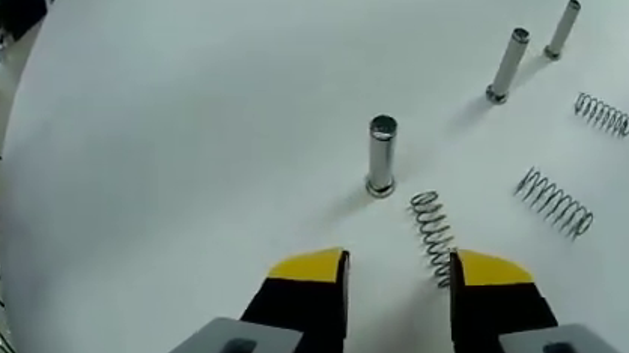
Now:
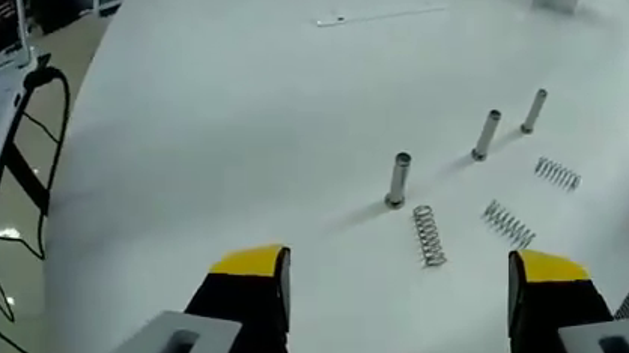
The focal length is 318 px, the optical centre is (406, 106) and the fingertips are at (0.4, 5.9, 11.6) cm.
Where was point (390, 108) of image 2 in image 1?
[363, 40]
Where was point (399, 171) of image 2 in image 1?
[379, 147]
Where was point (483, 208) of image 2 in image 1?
[516, 181]
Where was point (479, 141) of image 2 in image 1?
[497, 76]
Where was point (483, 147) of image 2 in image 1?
[504, 85]
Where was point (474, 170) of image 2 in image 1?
[494, 117]
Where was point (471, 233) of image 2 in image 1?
[501, 219]
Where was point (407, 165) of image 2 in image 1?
[390, 137]
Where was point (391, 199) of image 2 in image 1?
[375, 184]
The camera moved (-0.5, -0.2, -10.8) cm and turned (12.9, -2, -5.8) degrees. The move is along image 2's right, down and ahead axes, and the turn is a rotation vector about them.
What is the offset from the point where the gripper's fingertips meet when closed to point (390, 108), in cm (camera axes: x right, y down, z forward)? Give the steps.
Match in image 1: (363, 40)
Lens distortion: small
Without the rotation = (363, 40) rotated by (-12.9, 2, 5.8) degrees = (378, 109)
Parallax in x = 378 - 390 = -12 px
Pixels from centre = 378 - 406 = -28 px
Depth = (focal length * move right - pixels from centre * move ahead) / parallax = (318 * (-0.5) - (-28) * (-10.8)) / (-12) = (-159 - 302.4) / (-12) = -461.4 / (-12) = 38.4 cm
Right of the camera = (x - centre x) * depth / focal length = (390 - 406) * 38.4 / 318 = -1.9 cm
Down from the camera = (y - centre y) * depth / focal length = (108 - 106) * 38.4 / 318 = 0.2 cm
Offset = (right, down, depth) - fingertips = (-1.9, 0.2, 38.4) - (0.4, 5.9, 11.6) = (-2.3, -5.7, 26.8) cm
Between the fingers? no
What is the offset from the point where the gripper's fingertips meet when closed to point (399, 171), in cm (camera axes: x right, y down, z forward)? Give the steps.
Match in image 1: (379, 147)
Lens distortion: small
Without the rotation = (379, 147) rotated by (-12.9, 2, 5.8) degrees = (381, 220)
Parallax in y = 220 - 171 = 49 px
Pixels from centre = 220 - 106 = 114 px
Depth = (focal length * move down - pixels from centre * move ahead) / parallax = (318 * (-0.2) - 114 * (-10.8)) / 49 = (-63.6 - (-1231.2)) / 49 = 1167.6 / 49 = 23.8 cm
Right of the camera = (x - centre x) * depth / focal length = (399 - 406) * 23.8 / 318 = -0.5 cm
Down from the camera = (y - centre y) * depth / focal length = (171 - 106) * 23.8 / 318 = 4.9 cm
Offset = (right, down, depth) - fingertips = (-0.5, 4.9, 23.8) - (0.4, 5.9, 11.6) = (-0.9, -1.0, 12.2) cm
Between the fingers? no
